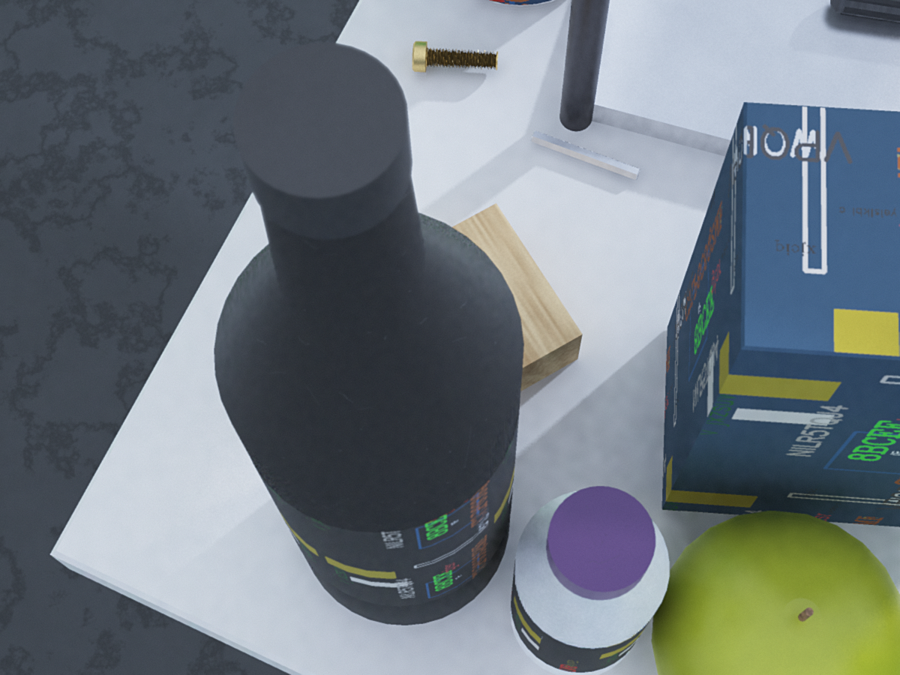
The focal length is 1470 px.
Query: Estimate the distance between the camera and the bolt near (450,58). In m, please. No need to be exact. Use a full sentence.
Result: The camera is separated from the bolt near (450,58) by 0.59 meters.
Query: Not the pixel distance, the real one: how far is the bottle near (367,347) from the bolt near (450,58) (m)? No need to be exact. Use a full sentence.
Result: The real-world distance between the bottle near (367,347) and the bolt near (450,58) is approximately 0.30 meters.
Query: Estimate how far from the lens the bottle near (367,347) is. In m, please. No need to be exact. Use a full sentence.
Result: Seen from the camera, the bottle near (367,347) lies at a depth of 0.31 meters.
Query: Is the separation between pixel (532,345) and the camera under 0.3 meters? Reply YES or NO.
Result: NO
Query: how much behind pixel (897,97) is pixel (113,253)
In m, please. No need to be exact. Use a full sentence.
Result: Relative to the camera, pixel (113,253) is deeper than pixel (897,97) by 0.73 meters.
Query: Which object, pixel (433,594) or pixel (250,264), has more distance to the camera? Use a full sentence.
Result: In this photo, of pixel (433,594) and pixel (250,264), the more distant one is pixel (433,594).
Query: What's the spatial distance between pixel (840,308) and pixel (711,364) (m)? No need to be exact. Use a full sentence.
Result: The Euclidean distance from pixel (840,308) to pixel (711,364) measures 0.06 meters.
